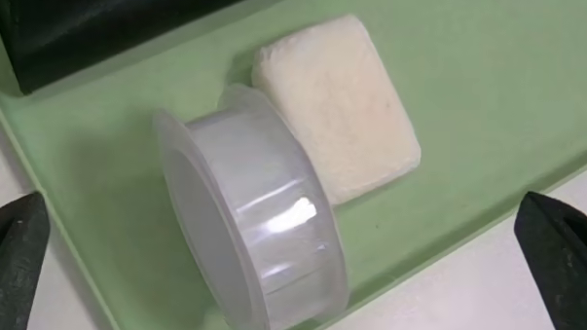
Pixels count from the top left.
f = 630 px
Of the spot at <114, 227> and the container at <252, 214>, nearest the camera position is the container at <252, 214>.
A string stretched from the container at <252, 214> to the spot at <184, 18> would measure 5.2 inches.
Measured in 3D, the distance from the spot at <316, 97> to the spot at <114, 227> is 4.5 inches.
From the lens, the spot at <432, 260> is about 13.0 inches away.
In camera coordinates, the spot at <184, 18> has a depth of 12.0 inches.
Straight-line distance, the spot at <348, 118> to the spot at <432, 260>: 3.5 inches.
